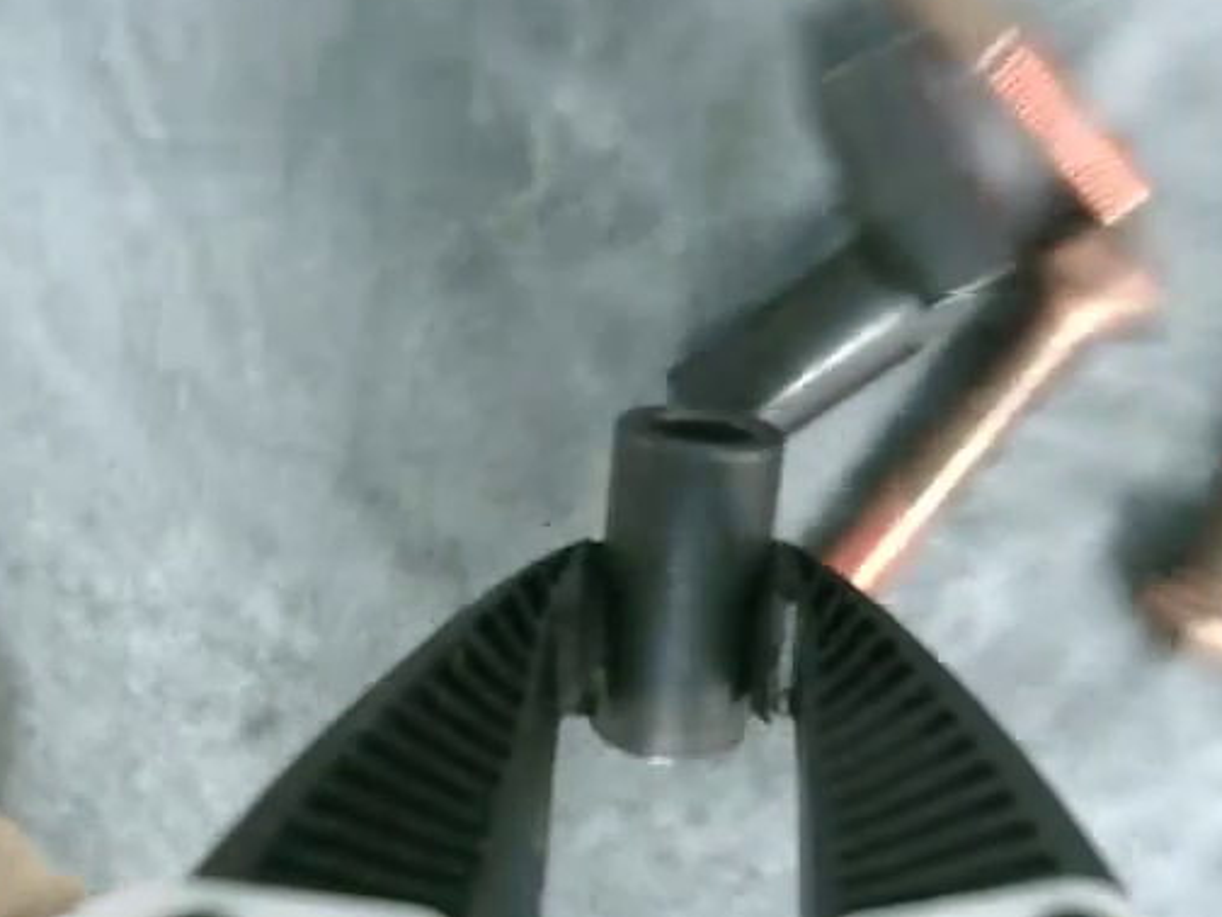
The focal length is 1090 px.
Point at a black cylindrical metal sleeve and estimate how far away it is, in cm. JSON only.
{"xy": [697, 474], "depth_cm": 11.6}
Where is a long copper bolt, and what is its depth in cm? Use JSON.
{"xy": [1198, 607], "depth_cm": 14.8}
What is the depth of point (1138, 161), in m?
0.155
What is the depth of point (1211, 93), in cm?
15.2
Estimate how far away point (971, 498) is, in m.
0.161
